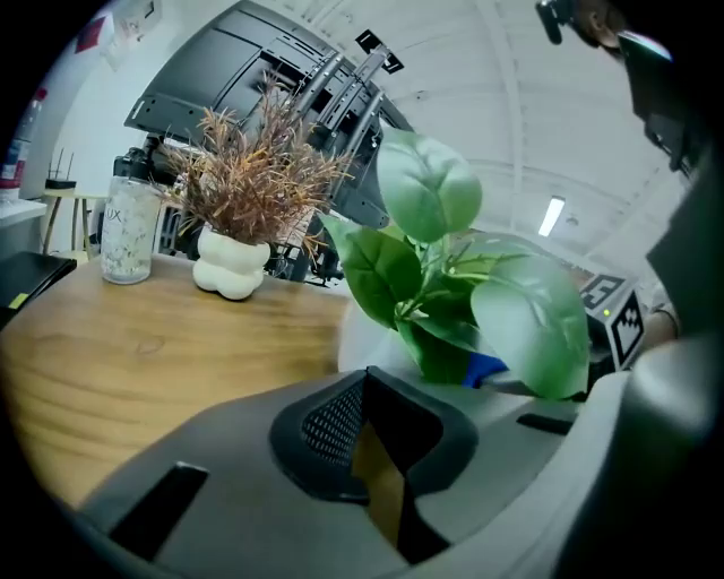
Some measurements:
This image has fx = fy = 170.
depth check: the spot at (225, 167) beyond the spot at (353, 148)? Answer yes or no. No
Depth estimate for the spot at (264, 360), please. [mm] A rough figure will do. Use a full sentence. In camera coordinates, the spot at (264, 360) has a depth of 140 millimetres.
I want to know how far the spot at (270, 311) is from the camera. [mm] A rough figure will do. Use a full sentence. The z-distance from the camera to the spot at (270, 311) is 225 millimetres.
